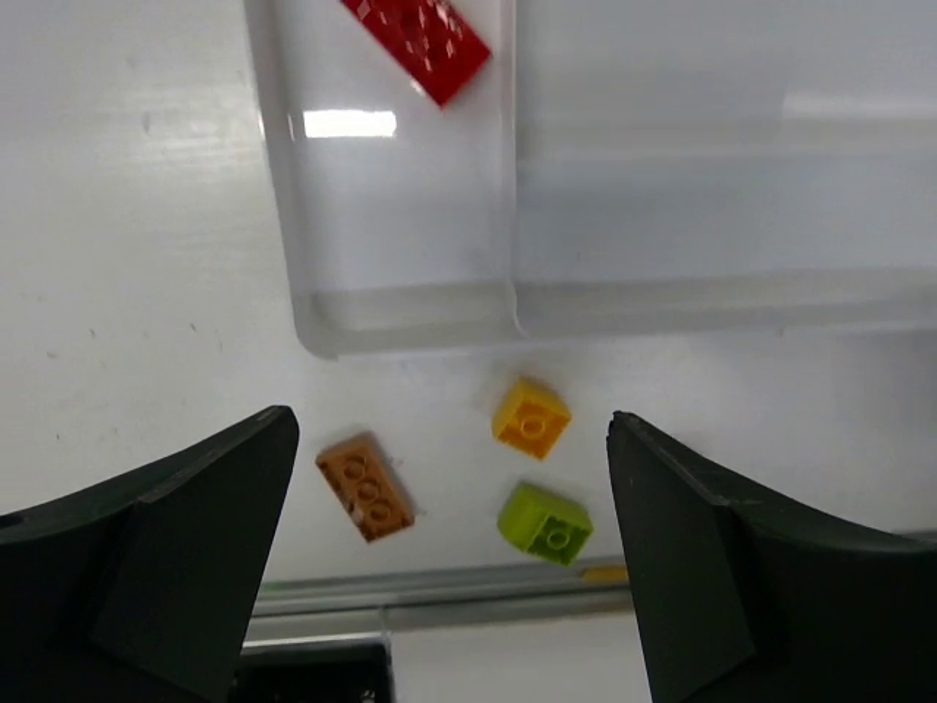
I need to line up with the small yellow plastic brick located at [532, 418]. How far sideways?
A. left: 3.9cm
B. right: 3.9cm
B
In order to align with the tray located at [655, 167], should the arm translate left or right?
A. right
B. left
A
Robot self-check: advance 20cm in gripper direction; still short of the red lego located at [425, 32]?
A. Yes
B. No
B
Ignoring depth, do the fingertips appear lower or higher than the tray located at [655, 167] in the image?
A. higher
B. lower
B
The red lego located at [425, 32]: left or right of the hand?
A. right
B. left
B
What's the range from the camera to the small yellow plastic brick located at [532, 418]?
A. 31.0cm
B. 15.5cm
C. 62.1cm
A
